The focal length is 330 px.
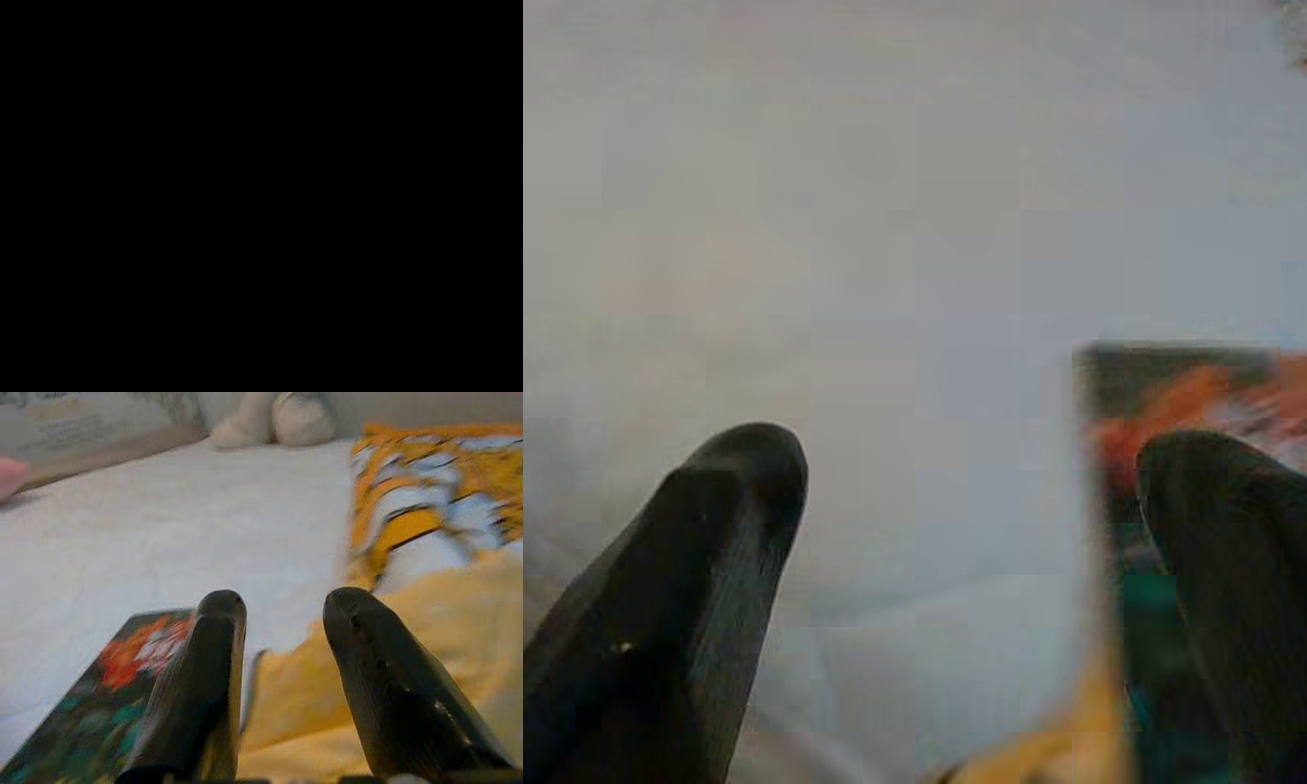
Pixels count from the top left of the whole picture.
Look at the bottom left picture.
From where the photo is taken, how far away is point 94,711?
264 millimetres

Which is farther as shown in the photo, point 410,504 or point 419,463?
point 419,463

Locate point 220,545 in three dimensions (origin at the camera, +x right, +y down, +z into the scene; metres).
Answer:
(-0.069, -0.064, 0.546)

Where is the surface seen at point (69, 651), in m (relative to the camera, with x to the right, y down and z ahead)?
(-0.214, 0.076, 0.362)

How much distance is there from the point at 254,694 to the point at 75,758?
0.133 meters

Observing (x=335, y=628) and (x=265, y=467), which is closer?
(x=335, y=628)

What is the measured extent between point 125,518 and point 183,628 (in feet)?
1.591

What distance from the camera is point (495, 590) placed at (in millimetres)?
171

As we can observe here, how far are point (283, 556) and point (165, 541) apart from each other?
0.775ft

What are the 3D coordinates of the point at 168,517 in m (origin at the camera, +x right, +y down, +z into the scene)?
(-0.199, -0.138, 0.694)

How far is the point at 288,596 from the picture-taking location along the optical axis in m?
0.387

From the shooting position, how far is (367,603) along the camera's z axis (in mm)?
86

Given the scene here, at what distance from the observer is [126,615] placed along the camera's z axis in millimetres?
401

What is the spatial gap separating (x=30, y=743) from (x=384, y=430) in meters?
1.149

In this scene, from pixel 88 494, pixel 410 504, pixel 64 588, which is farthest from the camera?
pixel 88 494

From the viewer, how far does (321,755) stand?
0.143 meters

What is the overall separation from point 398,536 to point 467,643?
0.156 metres

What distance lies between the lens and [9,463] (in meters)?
0.862

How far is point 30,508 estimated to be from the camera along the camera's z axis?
876mm

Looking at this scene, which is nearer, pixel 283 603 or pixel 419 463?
pixel 283 603

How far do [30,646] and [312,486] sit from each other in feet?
1.975

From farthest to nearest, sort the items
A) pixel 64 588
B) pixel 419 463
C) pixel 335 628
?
pixel 419 463, pixel 64 588, pixel 335 628

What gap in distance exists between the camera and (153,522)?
686 millimetres
